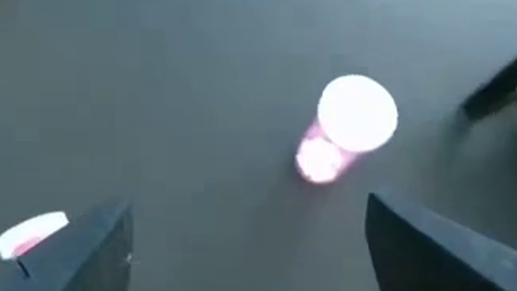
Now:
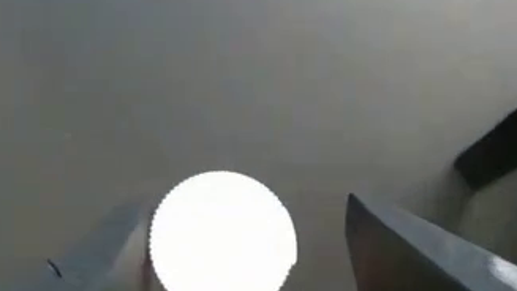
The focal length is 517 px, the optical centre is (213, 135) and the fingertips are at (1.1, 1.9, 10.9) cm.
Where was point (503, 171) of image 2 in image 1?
[494, 104]
